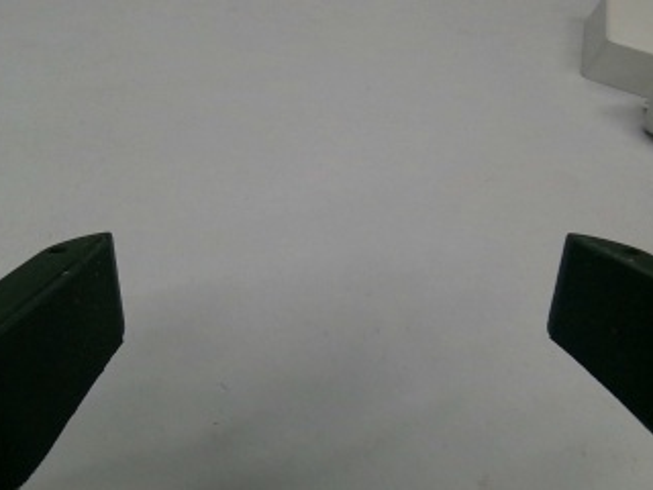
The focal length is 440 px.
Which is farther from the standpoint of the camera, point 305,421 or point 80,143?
point 80,143

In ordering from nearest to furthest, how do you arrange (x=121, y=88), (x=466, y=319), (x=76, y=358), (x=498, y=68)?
(x=76, y=358) → (x=466, y=319) → (x=121, y=88) → (x=498, y=68)

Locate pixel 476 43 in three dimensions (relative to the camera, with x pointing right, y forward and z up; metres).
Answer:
(0.094, 0.282, 0.127)

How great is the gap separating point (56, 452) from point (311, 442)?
0.066 m

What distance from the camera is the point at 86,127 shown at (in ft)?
0.596

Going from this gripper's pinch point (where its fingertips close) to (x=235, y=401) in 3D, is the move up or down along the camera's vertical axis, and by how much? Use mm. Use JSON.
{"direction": "down", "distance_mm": 42}

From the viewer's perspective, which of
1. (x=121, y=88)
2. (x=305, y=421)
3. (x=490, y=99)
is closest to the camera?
(x=305, y=421)

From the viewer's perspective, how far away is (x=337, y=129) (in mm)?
207

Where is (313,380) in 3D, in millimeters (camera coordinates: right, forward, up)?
(-4, 132, -41)

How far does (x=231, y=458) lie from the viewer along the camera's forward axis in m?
0.116

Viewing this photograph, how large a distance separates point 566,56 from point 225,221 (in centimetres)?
25.6

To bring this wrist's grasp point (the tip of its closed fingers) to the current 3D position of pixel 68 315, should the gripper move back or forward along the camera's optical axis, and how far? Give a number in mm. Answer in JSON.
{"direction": "back", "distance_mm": 42}

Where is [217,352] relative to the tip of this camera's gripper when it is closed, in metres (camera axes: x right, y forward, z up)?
(-0.038, 0.021, -0.030)

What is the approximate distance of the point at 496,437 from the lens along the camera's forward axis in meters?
0.132

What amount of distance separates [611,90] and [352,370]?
24.9 cm

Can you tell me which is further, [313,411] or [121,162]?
[121,162]

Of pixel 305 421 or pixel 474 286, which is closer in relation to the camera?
pixel 305 421

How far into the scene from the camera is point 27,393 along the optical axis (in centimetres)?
6.1

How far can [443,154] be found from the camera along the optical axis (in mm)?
209

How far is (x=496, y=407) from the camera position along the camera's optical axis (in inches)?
5.41

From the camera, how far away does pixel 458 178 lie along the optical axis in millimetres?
200

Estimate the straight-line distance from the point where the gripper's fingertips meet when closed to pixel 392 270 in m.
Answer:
0.055

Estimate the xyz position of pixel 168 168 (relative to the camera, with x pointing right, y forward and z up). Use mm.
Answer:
(-64, 175, 31)

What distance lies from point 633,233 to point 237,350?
176 millimetres

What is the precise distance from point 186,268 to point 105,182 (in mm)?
52

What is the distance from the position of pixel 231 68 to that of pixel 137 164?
0.081 m

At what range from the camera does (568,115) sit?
24.7 cm
